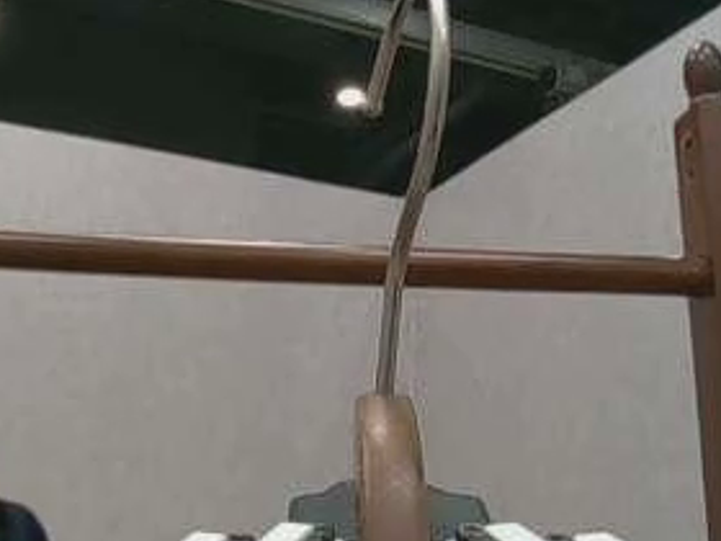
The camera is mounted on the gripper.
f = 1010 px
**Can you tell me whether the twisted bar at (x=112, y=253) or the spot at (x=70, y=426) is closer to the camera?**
the twisted bar at (x=112, y=253)

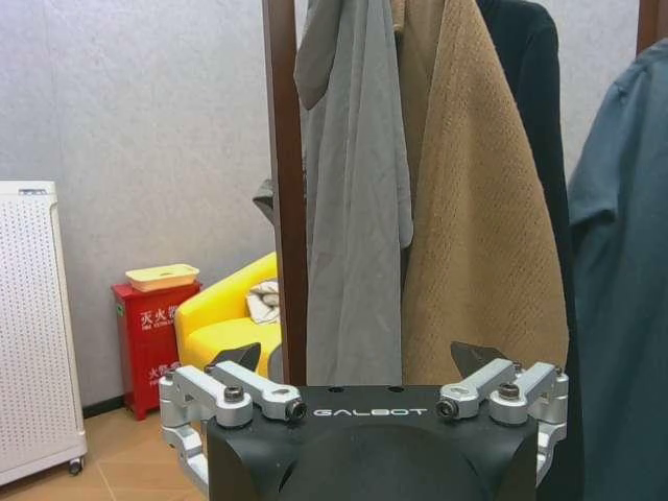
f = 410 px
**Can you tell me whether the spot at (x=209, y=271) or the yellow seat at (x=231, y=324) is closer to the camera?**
the yellow seat at (x=231, y=324)

